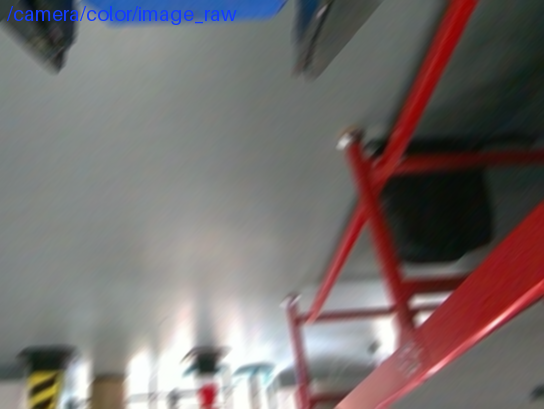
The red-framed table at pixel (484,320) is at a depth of 38.8 in.
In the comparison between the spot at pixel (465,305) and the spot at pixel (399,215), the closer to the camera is the spot at pixel (465,305).
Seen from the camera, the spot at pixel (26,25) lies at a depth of 2.8 in.
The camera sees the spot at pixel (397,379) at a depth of 55.6 in.
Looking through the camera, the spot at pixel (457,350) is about 43.3 in away.
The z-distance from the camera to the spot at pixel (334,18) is 2.8 in.
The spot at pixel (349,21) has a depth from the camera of 2.9 in.
